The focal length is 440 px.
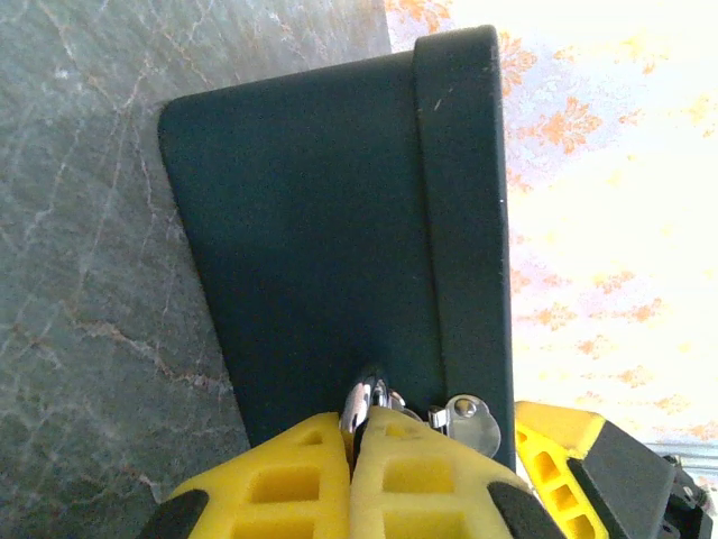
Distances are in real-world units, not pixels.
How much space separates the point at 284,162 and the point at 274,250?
0.021 meters

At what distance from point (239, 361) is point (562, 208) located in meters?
0.486

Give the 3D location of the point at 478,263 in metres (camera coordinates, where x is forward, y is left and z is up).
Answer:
(0.090, -0.025, 0.001)

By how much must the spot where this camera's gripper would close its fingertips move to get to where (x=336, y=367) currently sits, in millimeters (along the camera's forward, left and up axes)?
(17, 6, 10)

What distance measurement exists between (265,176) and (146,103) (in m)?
0.032

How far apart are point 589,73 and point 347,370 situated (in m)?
0.428

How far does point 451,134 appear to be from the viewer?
8.1cm

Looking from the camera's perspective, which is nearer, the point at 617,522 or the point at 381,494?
the point at 381,494

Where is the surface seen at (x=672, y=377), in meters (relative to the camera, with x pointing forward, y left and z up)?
(0.668, -0.488, -0.164)

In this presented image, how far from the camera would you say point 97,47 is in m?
0.085

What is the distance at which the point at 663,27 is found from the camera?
377mm

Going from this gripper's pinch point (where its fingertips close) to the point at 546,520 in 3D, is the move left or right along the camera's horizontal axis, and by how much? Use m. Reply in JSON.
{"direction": "right", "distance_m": 0.023}

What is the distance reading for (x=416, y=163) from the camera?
8.6 cm

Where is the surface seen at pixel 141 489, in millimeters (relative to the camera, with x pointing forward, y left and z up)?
(90, 44, -45)

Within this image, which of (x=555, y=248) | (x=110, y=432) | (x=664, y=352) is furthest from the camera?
(x=664, y=352)

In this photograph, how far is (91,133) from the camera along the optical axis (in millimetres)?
83

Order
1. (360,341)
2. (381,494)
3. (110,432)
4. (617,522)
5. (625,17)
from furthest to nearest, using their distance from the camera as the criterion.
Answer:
(625,17) > (617,522) > (360,341) > (110,432) > (381,494)

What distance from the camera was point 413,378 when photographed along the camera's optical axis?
10.6cm

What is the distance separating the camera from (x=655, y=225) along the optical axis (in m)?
0.503

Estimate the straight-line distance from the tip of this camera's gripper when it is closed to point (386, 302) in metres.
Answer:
0.029

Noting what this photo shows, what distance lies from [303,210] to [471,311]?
42 millimetres

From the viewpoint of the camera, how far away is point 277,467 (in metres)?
0.071

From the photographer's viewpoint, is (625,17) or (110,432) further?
(625,17)

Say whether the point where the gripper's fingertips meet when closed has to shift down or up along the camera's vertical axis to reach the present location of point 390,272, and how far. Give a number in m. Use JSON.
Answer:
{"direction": "up", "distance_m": 0.034}

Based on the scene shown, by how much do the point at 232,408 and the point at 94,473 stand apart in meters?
0.045

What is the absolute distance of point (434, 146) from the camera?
8.3 cm

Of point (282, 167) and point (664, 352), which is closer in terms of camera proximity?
point (282, 167)
